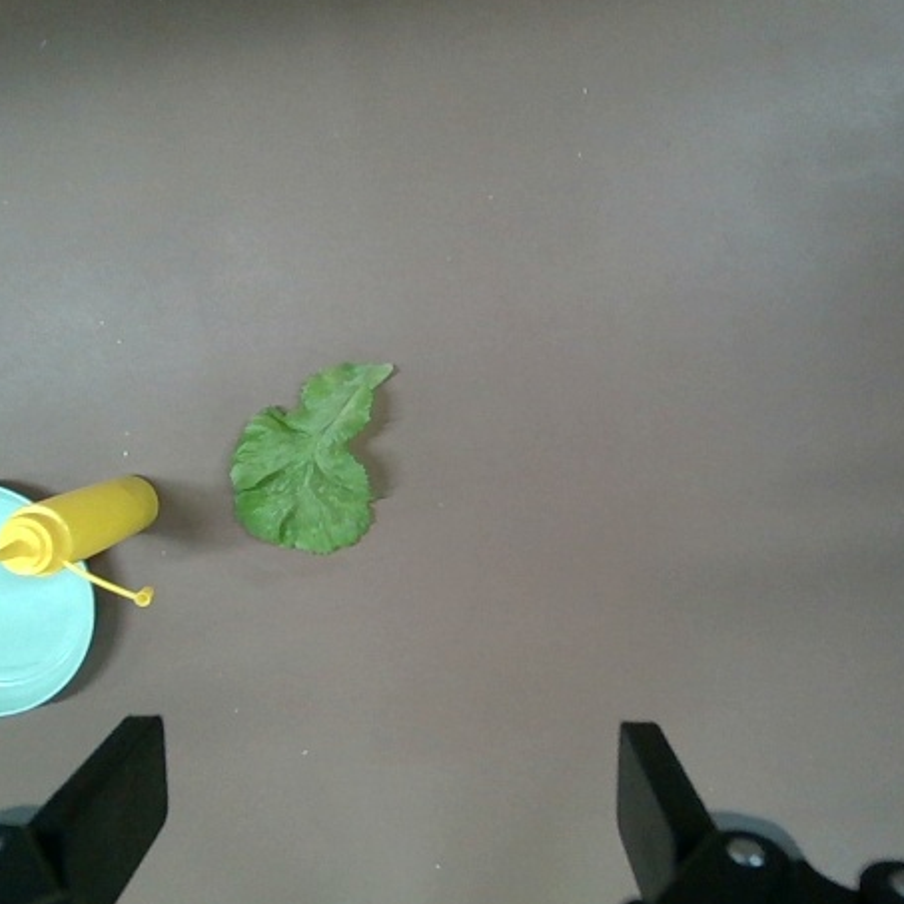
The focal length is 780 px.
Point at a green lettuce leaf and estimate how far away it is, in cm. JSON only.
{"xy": [306, 495], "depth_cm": 60.7}
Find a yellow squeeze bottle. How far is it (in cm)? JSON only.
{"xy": [48, 535], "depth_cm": 47.9}
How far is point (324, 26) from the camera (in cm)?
57.2
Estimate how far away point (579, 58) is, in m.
0.565
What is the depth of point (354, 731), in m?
0.645
